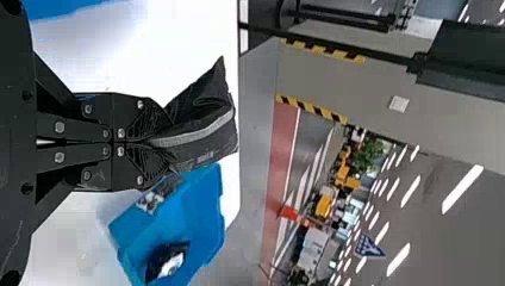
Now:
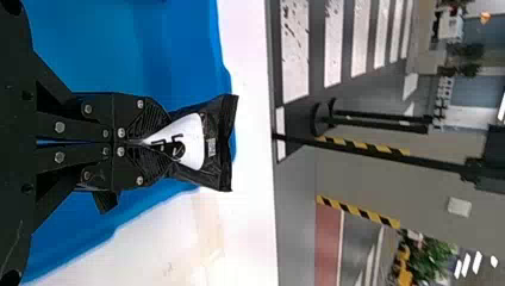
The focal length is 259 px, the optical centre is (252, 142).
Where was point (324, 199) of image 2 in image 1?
[283, 97]
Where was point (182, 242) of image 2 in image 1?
[148, 76]
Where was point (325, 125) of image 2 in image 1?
[291, 19]
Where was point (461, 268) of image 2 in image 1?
[387, 164]
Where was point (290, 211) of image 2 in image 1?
[250, 107]
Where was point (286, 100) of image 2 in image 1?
out of view
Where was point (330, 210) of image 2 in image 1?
[287, 108]
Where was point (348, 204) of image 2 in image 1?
[304, 101]
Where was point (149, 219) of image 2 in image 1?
[110, 39]
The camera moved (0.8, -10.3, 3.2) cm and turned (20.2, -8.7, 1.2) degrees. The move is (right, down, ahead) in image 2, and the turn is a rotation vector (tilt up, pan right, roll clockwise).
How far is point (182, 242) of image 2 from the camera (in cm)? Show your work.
Same point in image 1: (148, 76)
Lens distortion: small
Corrected for the turn = (148, 76) rotated by (-20.2, 8.7, -1.2) degrees = (193, 171)
Disparity in y = 171 - 242 = -71 px
Pixels from centre = 171 - 142 = 29 px
Depth = (focal length · move down - pixels from centre · move ahead) / disparity = (259 · (-10.3) - 29 · 3.2) / (-71) = (-2667.7 - 92.8) / (-71) = -2760.5 / (-71) = 38.9 cm
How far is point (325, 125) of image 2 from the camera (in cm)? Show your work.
Same point in image 1: (291, 19)
Lens distortion: small
Corrected for the turn = (291, 19) rotated by (-20.2, 8.7, -1.2) degrees = (325, 115)
Disparity in y = 115 - 125 = -10 px
Pixels from centre = 115 - 142 = -27 px
Depth = (focal length · move down - pixels from centre · move ahead) / disparity = (259 · (-10.3) - (-27) · 3.2) / (-10) = (-2667.7 - (-86.4)) / (-10) = -2581.3 / (-10) = 258.1 cm
